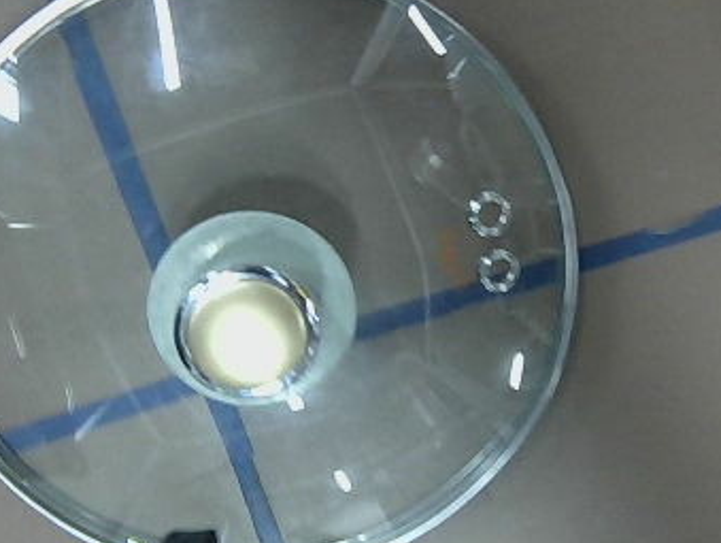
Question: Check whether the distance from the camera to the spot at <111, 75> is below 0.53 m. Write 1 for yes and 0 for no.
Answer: 1

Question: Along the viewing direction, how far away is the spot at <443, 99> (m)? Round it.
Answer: About 0.36 m

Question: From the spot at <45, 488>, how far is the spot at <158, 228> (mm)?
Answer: About 113 mm

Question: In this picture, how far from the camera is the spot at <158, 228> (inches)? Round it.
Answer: About 15 in

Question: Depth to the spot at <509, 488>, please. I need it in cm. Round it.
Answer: About 40 cm

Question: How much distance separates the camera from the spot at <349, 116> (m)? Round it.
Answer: About 0.36 m

